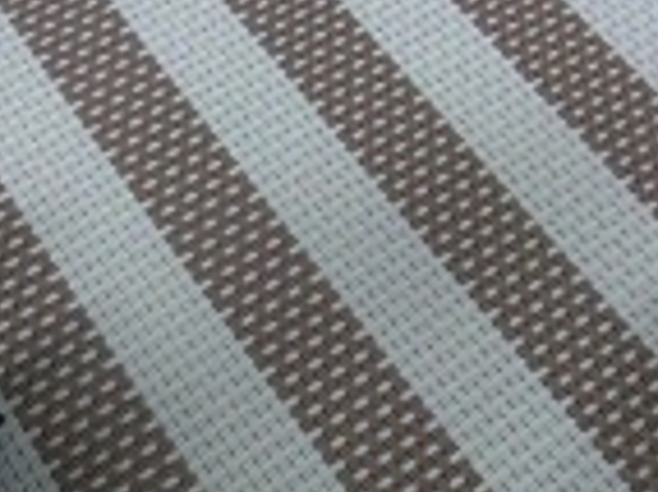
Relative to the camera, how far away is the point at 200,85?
0.117 metres

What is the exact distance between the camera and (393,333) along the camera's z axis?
0.103 meters

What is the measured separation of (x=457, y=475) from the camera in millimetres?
96

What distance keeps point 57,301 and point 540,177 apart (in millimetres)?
54

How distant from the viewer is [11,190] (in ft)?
0.362

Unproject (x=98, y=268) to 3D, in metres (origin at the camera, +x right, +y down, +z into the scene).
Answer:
(-0.024, 0.003, 0.106)

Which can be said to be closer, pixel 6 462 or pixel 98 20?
pixel 6 462

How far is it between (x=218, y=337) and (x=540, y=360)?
3.3 cm

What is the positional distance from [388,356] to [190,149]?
0.108 ft

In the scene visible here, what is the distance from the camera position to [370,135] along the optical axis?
0.114 m

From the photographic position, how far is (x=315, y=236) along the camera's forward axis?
10.8 centimetres

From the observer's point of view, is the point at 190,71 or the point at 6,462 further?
the point at 190,71

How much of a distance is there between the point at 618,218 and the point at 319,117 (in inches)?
1.38

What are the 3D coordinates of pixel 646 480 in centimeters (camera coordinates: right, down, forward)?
(3.1, 2.3, 9.6)

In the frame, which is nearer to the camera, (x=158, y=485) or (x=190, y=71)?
(x=158, y=485)

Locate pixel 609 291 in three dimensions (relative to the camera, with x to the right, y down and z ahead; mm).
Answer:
(30, 5, 106)

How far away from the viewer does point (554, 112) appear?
4.57 inches

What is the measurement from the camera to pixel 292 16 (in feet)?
0.400

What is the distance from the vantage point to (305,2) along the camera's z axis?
0.403 ft

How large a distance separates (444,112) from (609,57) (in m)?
0.022
